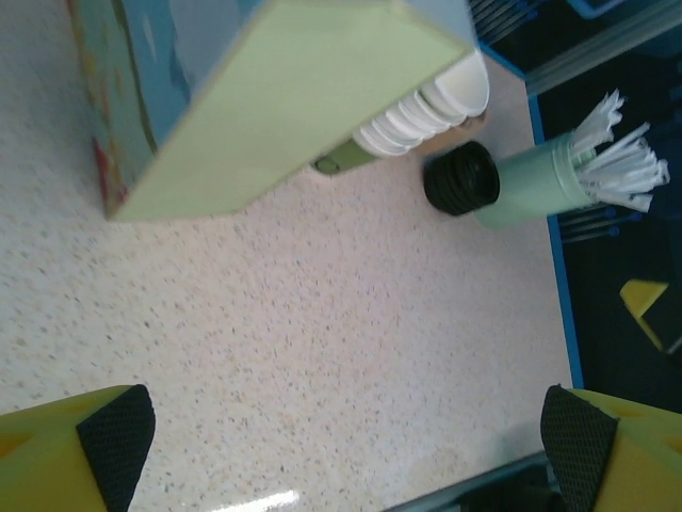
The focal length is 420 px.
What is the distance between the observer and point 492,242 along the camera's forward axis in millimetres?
667

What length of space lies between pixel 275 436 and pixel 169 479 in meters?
0.093

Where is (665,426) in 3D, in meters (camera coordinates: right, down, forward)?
(0.056, 0.029, 0.071)

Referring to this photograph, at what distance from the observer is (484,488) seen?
0.528 metres

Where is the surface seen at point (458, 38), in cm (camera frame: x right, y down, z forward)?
(5.1, -9.3, 17.7)

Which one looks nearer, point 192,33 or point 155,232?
point 192,33

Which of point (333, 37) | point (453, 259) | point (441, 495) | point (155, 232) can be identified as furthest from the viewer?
point (453, 259)

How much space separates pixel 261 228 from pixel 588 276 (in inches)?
27.00

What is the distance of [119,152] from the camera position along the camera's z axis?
0.900ft

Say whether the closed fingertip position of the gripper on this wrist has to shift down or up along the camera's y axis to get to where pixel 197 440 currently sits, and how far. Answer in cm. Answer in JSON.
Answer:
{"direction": "down", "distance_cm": 11.4}

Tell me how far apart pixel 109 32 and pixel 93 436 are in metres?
0.281

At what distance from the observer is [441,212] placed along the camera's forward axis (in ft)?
1.954

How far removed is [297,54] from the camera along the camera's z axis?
0.525 ft

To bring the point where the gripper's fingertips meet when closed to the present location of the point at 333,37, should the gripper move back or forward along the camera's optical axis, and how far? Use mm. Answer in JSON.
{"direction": "forward", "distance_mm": 62}

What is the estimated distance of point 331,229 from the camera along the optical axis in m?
0.463

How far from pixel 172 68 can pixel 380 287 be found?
35.0cm

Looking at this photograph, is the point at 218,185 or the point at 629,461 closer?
the point at 629,461

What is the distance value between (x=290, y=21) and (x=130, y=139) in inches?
6.26

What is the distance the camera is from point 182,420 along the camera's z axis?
1.077 feet

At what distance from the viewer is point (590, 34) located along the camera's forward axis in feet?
2.613

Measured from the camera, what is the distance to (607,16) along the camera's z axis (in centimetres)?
75.3

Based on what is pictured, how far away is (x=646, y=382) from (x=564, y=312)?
16.9cm

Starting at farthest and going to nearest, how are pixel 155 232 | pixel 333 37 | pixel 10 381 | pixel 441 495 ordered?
pixel 441 495 → pixel 155 232 → pixel 10 381 → pixel 333 37

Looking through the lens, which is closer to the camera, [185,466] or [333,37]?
[333,37]

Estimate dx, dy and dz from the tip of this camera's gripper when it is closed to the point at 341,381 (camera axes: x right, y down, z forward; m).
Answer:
(-0.001, 0.096, 0.338)

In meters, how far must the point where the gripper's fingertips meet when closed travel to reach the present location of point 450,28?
0.158

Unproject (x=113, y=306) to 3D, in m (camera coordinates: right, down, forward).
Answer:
(-0.173, 0.039, 0.314)
